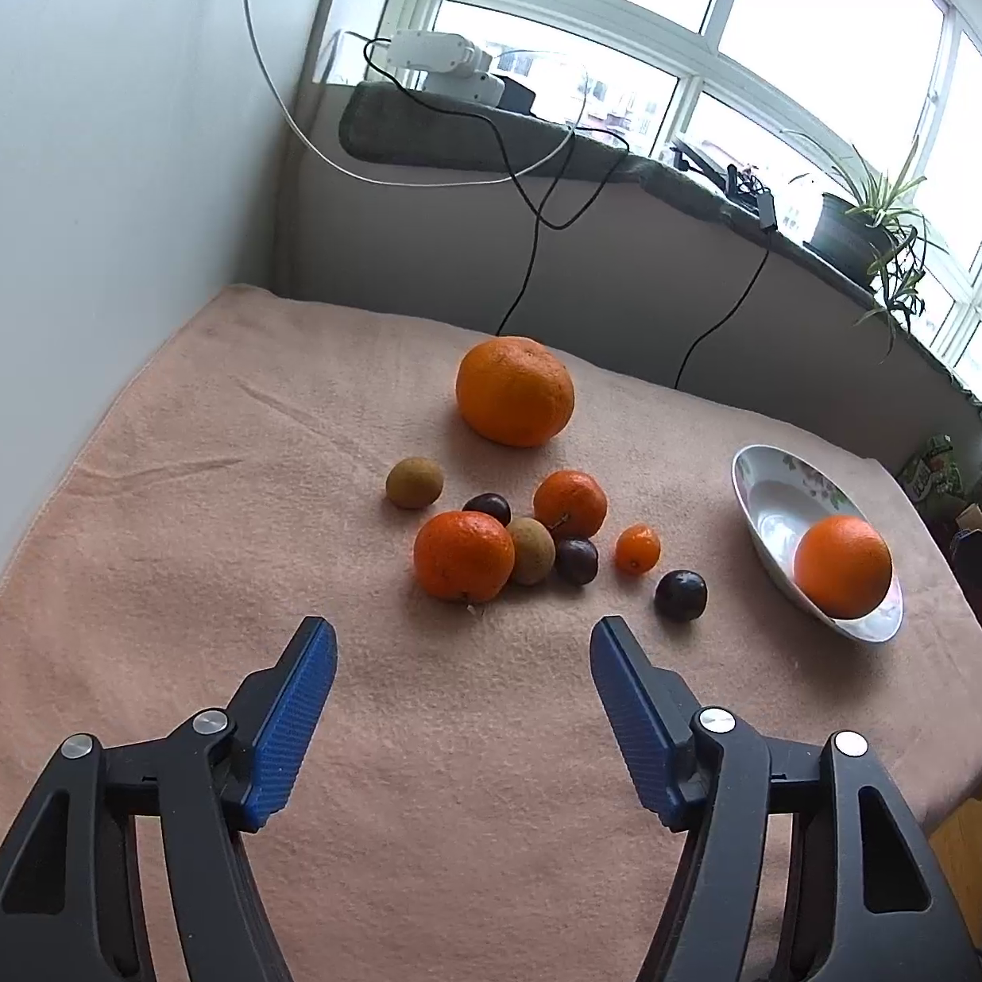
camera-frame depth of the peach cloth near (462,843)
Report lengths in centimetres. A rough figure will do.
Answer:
13 centimetres
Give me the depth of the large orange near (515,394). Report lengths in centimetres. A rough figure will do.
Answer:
26 centimetres
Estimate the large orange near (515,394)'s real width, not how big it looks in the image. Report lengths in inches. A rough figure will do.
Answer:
3 inches
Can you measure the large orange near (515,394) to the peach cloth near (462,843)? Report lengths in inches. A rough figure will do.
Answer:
9 inches
